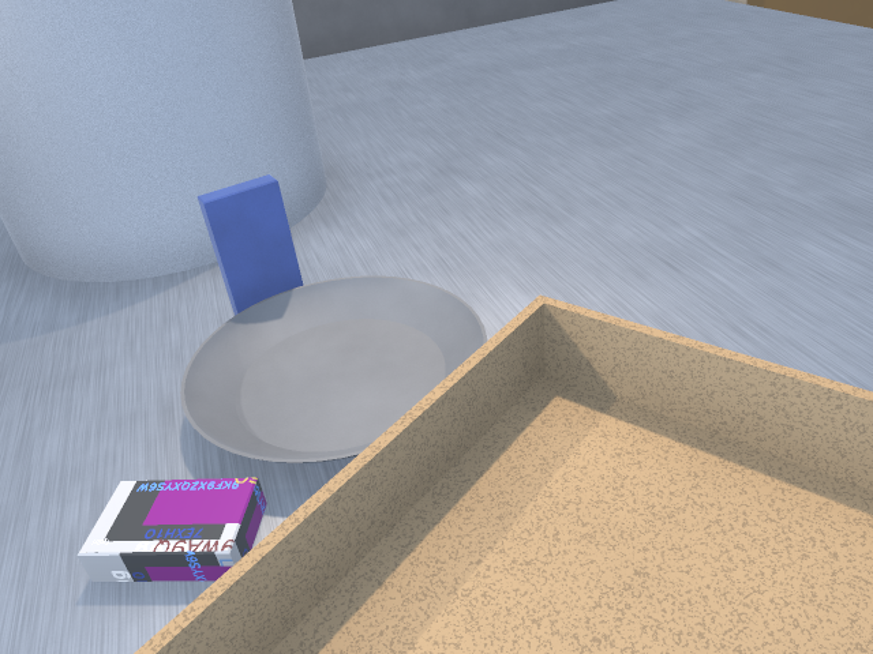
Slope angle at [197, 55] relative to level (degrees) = 90°
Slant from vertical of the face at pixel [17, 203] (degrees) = 0°
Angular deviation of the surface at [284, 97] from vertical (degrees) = 0°
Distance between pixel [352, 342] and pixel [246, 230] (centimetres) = 8.6 centimeters
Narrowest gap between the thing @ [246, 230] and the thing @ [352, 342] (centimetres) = 0.5 centimeters
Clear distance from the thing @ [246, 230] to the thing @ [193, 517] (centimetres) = 13.3 centimeters
